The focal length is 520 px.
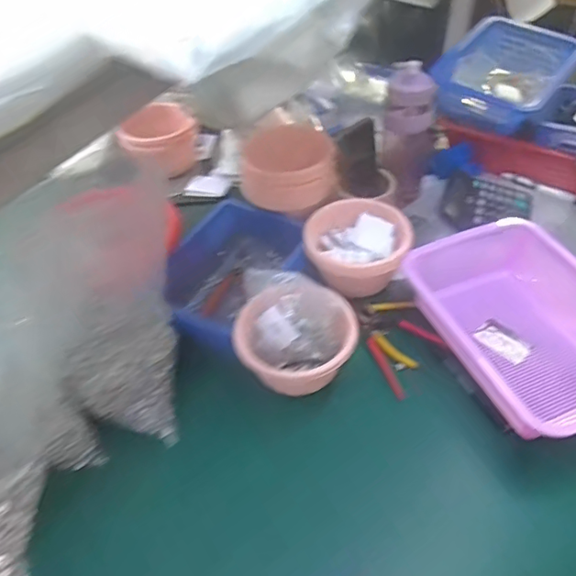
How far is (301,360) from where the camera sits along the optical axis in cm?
68.8

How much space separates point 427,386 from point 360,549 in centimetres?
21.9

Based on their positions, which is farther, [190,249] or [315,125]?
[315,125]

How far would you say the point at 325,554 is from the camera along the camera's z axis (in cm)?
60.5

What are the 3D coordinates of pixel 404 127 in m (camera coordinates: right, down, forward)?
(0.191, -0.264, 0.856)

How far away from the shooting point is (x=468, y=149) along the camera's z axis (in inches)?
39.73

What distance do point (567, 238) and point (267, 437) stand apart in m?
0.64

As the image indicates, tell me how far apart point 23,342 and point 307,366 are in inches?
13.45

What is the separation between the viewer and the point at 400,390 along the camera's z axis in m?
0.69

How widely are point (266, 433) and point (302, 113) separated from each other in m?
0.68

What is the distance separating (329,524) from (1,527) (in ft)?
1.18

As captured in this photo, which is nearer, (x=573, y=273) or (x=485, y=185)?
(x=573, y=273)

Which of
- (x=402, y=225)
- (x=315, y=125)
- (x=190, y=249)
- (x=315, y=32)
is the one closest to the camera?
(x=315, y=32)

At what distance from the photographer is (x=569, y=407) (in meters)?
0.66

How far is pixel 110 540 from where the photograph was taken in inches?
23.48

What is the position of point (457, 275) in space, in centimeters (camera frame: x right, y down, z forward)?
(27.5, -2.0, 84.2)

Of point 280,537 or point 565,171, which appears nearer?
point 280,537

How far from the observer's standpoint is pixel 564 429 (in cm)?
53.6

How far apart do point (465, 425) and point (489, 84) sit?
2.171 ft

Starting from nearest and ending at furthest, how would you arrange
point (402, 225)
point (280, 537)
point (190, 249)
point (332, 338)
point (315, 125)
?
point (280, 537) < point (332, 338) < point (402, 225) < point (190, 249) < point (315, 125)

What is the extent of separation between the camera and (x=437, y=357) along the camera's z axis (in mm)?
709

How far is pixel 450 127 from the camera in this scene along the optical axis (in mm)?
1011

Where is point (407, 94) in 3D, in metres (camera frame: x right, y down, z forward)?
(0.186, -0.299, 0.805)
